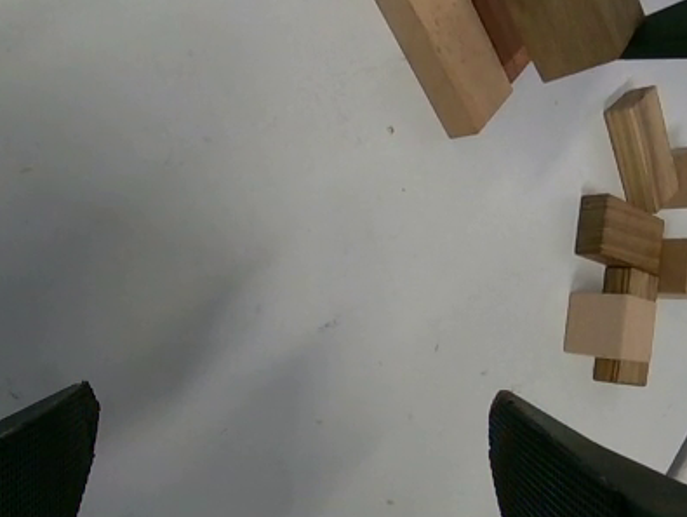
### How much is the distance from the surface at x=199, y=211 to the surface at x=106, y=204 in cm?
2.9

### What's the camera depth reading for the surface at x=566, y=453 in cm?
10.5

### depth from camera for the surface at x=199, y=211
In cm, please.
20.8

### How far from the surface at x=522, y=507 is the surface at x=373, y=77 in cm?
17.4

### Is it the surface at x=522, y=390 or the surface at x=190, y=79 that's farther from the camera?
surface at x=522, y=390

